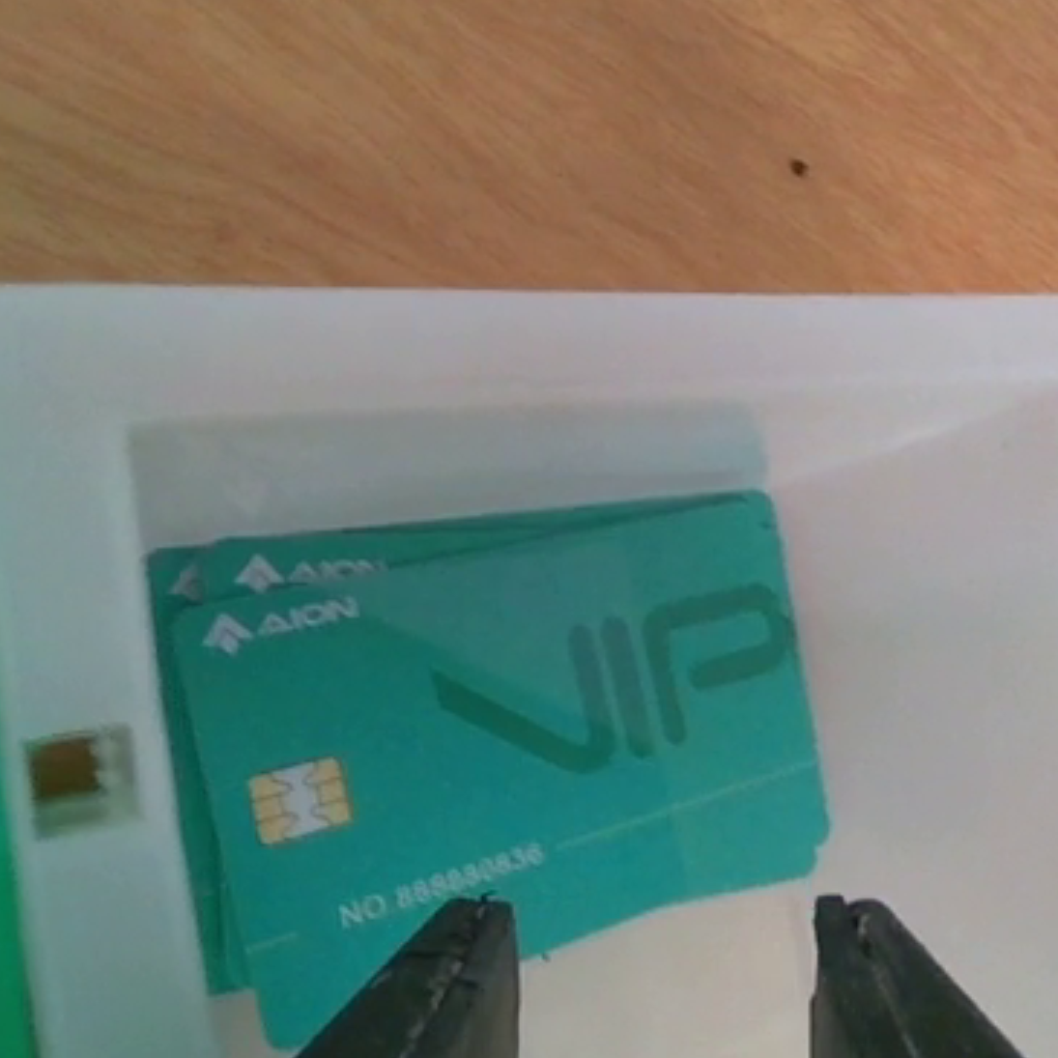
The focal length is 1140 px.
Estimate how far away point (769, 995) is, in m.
0.18
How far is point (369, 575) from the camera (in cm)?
14.8
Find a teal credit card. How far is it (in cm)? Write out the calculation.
Position in the image: (560, 723)
Opposite edges: (215, 832), (806, 710)
Apparent size = √((806 - 215)² + (832 - 710)²) = 603 px
True size ≈ 8.7 cm
Depth = focal length · true size / apparent size = 1140 · 8.7 / 603 = 16.4 cm
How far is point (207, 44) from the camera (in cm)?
16.7
